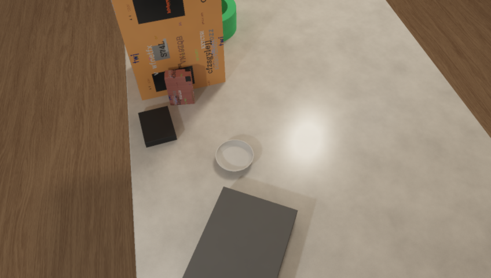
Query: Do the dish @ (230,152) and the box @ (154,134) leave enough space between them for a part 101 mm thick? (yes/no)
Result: No.
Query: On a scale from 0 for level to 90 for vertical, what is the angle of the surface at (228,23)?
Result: 90°.
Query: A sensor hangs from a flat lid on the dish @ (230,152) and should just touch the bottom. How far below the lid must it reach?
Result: 8 mm.
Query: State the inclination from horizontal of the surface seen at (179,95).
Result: 90°.
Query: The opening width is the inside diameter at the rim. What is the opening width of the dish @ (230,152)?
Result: 56 mm.
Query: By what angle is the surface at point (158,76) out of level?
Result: 90°.
